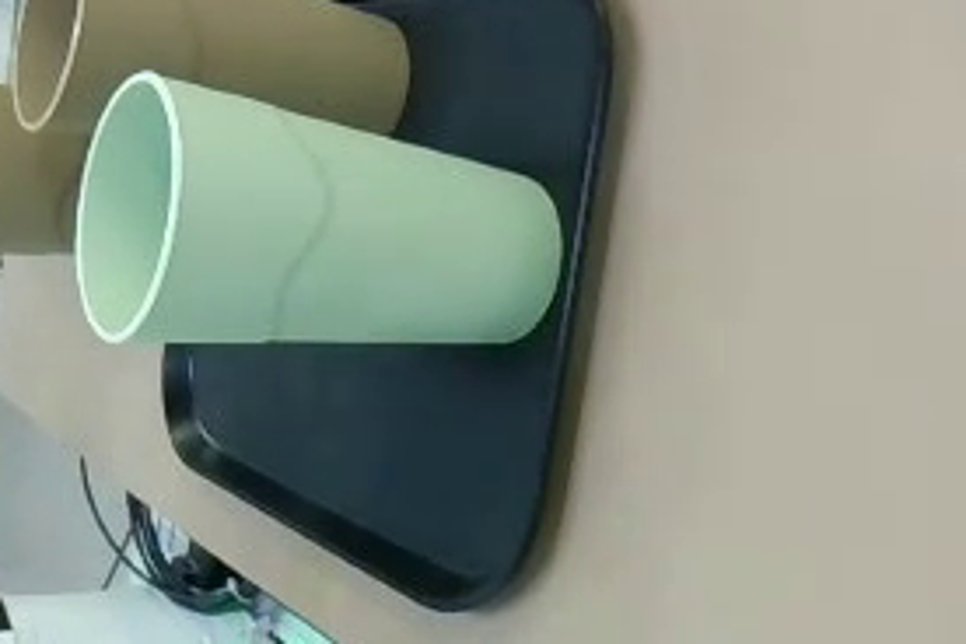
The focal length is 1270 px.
- Please report the distance between the lens and the tray. Tell me briefly.
- The tray is at a depth of 54.5 centimeters.
- Tell me how long the mint cup at column 239, row 218 is, end to end. Answer in a sentence.
- Along its longest axis, the mint cup at column 239, row 218 measures 17.0 centimeters.
- Identify the one closer to the camera: the mint cup at column 239, row 218 or the tan cup at column 117, row 8. Answer in a sentence.
- In this photo, of the mint cup at column 239, row 218 and the tan cup at column 117, row 8, the one closer to the camera is the mint cup.
- How wide do my fingers need to spread to hold the mint cup at column 239, row 218? Answer in a sentence.
- The width across the mint cup at column 239, row 218 works out to 7.2 centimeters.
